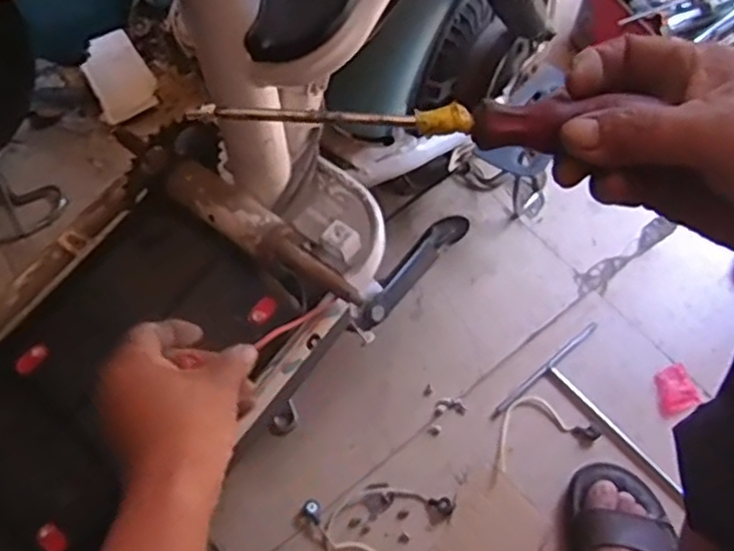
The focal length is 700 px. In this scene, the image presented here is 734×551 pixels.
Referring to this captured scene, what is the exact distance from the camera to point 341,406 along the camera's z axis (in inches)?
34.34

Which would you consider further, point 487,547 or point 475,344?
point 475,344

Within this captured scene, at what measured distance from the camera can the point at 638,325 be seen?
0.910 m

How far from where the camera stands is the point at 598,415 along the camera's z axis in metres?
0.849

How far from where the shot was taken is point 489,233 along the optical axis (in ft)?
3.270

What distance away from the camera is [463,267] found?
3.218ft

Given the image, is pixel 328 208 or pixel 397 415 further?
pixel 397 415

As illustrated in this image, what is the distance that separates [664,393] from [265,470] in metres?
0.500

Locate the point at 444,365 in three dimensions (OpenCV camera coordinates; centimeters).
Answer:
(9.9, 11.5, 88.4)

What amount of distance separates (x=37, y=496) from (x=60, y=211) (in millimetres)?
618

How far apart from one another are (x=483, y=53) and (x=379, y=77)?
15.6 cm

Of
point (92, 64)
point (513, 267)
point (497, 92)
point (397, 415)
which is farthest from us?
point (92, 64)

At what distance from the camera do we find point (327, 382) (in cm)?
88.6

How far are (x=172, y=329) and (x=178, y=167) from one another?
19.7 centimetres

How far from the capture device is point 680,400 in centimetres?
85.5

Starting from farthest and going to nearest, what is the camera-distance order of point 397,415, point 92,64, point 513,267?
1. point 92,64
2. point 513,267
3. point 397,415

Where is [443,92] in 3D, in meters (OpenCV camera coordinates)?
(0.084, -0.200, 0.762)

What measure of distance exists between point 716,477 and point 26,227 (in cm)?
94.9

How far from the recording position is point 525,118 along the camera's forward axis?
32.2 cm

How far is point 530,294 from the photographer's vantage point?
3.115 ft

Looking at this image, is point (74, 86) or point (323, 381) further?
point (74, 86)

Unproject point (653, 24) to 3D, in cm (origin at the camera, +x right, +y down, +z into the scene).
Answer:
(41.8, -36.6, 99.5)

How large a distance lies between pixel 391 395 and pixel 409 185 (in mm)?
262
